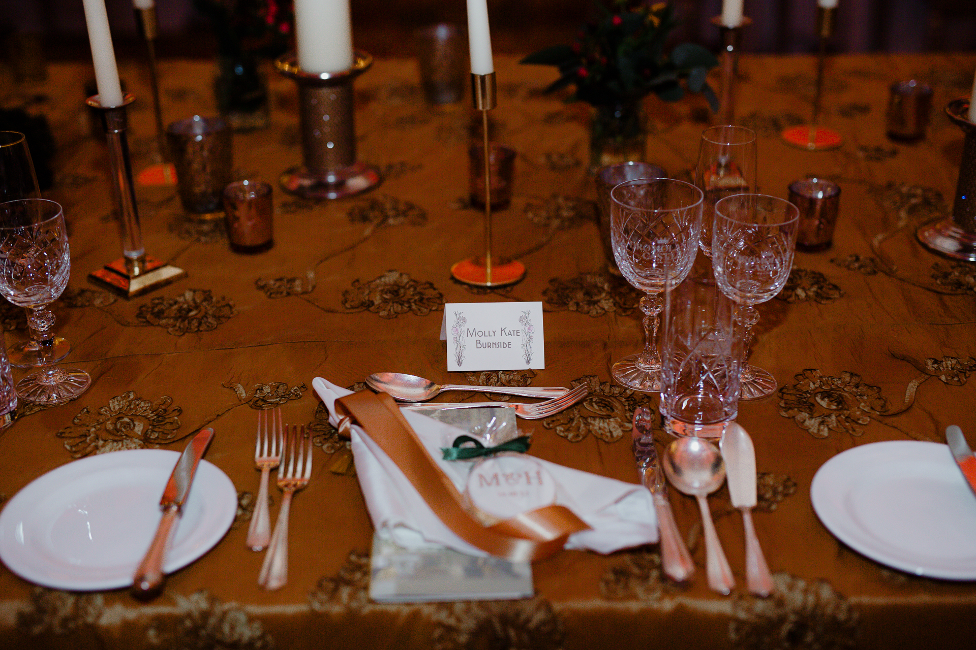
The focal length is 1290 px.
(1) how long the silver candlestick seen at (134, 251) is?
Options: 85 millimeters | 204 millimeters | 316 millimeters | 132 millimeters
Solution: 204 millimeters
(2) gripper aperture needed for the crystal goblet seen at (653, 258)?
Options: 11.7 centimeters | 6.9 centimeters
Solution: 6.9 centimeters
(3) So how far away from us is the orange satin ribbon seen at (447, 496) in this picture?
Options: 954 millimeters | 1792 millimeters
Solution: 954 millimeters
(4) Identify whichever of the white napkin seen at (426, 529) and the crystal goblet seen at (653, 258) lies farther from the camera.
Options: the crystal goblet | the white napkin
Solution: the crystal goblet
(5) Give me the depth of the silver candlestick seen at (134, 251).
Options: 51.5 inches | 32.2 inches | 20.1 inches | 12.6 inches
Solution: 51.5 inches
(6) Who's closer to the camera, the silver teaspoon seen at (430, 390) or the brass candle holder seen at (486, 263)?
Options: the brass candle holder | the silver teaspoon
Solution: the silver teaspoon
